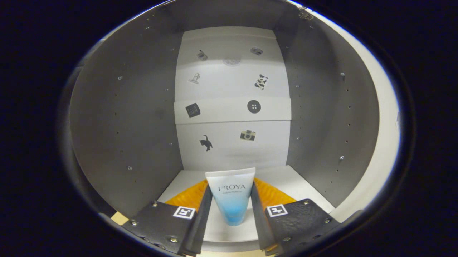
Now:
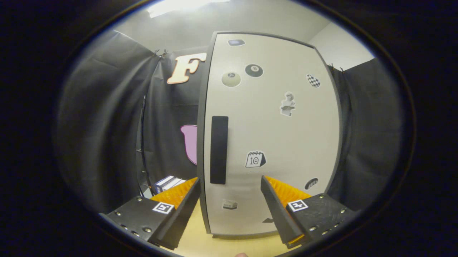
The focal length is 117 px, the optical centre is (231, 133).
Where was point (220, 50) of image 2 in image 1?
out of view
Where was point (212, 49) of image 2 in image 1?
out of view
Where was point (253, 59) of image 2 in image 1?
out of view
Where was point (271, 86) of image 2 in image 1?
out of view
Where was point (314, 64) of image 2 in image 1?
out of view
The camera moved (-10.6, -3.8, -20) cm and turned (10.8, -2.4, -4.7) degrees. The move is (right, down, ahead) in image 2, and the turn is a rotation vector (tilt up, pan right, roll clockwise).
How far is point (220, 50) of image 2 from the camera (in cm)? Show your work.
Same point in image 1: out of view, so can't triangulate
Estimated depth ~ 23.0 cm
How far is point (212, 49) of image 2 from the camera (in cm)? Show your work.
Same point in image 1: out of view, so can't triangulate
Estimated depth ~ 23.0 cm
